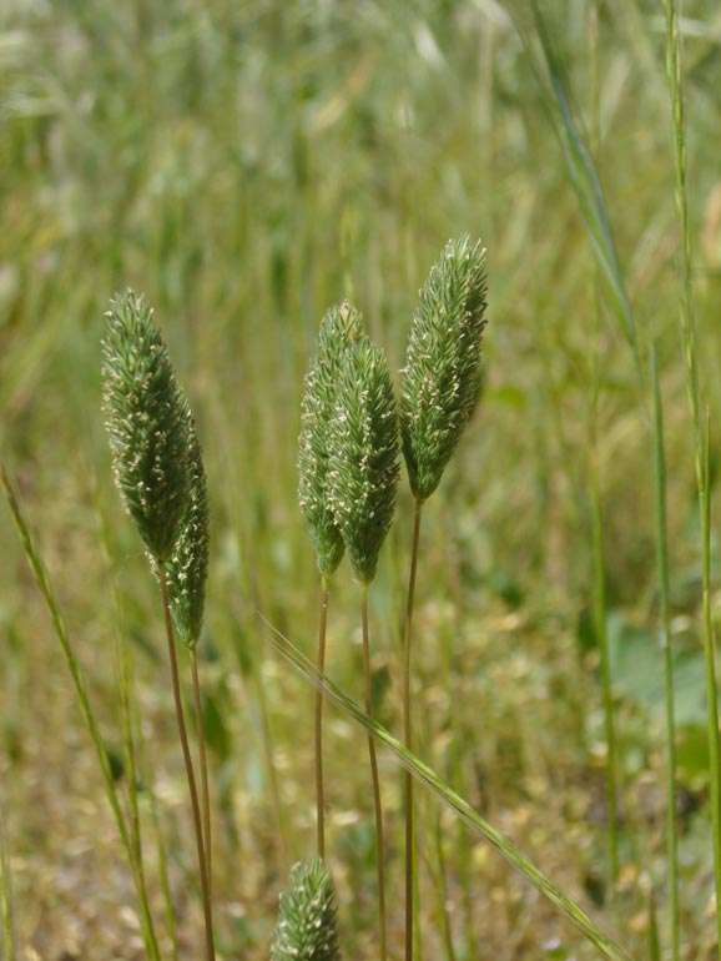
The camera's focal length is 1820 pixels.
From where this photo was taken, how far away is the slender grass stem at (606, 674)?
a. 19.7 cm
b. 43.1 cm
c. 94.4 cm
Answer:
b
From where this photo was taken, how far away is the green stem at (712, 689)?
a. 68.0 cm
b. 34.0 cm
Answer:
b
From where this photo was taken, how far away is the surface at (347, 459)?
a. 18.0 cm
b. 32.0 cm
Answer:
b
